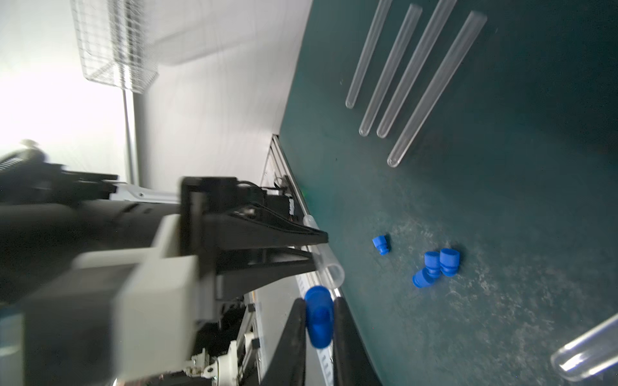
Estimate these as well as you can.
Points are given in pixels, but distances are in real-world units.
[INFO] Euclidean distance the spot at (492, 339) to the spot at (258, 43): 0.69 metres
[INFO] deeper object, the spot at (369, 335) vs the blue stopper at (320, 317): The spot at (369, 335)
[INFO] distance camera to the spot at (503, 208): 0.17 metres
